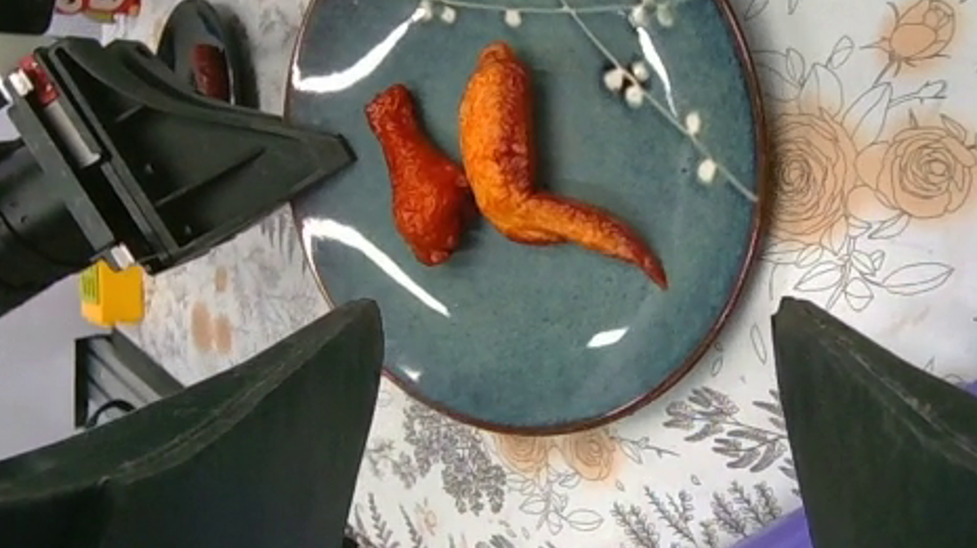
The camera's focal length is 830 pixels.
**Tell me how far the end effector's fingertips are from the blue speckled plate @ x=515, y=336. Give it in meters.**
0.181 m

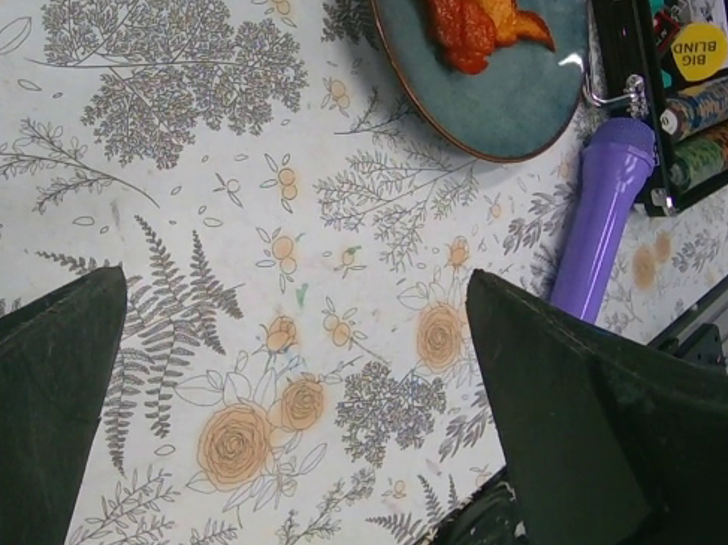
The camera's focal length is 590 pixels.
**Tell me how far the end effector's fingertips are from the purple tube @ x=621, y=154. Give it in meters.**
0.366 m

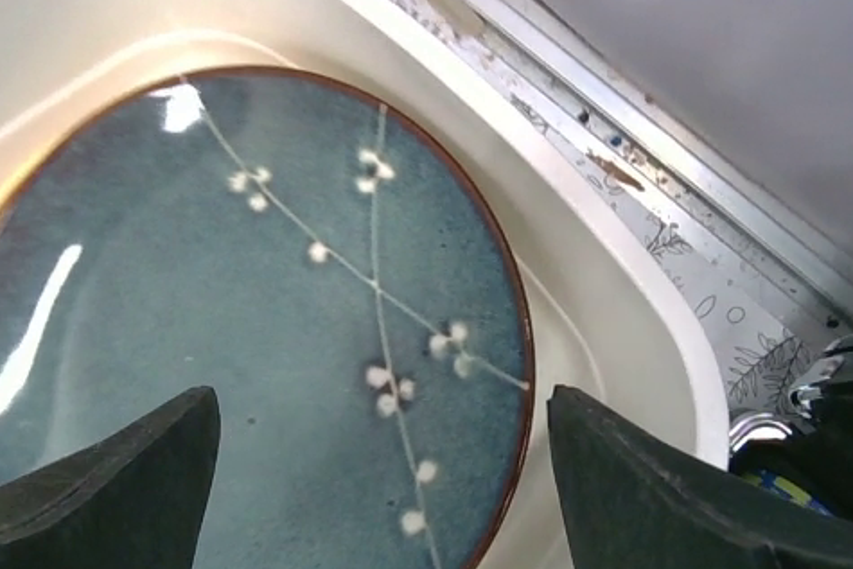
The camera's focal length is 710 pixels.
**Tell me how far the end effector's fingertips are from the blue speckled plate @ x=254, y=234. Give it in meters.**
0.126 m

